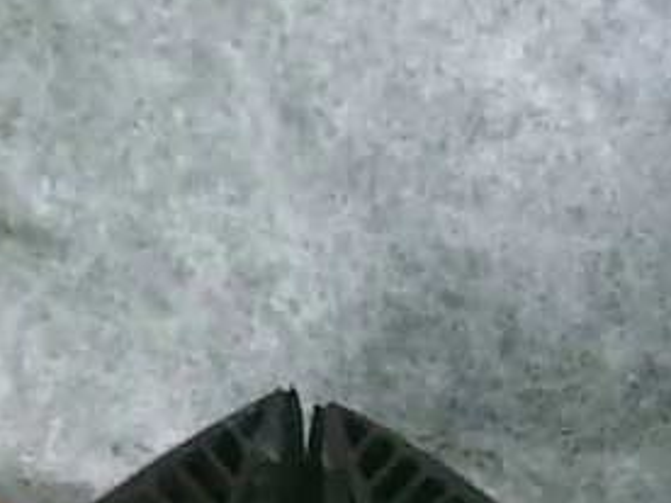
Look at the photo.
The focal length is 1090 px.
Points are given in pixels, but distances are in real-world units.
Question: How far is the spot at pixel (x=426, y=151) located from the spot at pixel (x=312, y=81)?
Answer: 1.7 cm

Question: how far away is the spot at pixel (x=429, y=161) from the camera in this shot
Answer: 14.2 cm

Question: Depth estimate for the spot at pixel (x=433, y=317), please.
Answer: 14.2 cm

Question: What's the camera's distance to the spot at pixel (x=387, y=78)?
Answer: 14.2 cm

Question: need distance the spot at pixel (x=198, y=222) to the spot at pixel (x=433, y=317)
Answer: 3.3 cm

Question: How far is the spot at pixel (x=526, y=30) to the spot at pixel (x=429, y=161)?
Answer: 2.1 cm

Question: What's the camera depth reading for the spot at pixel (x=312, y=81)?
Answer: 14.2 cm

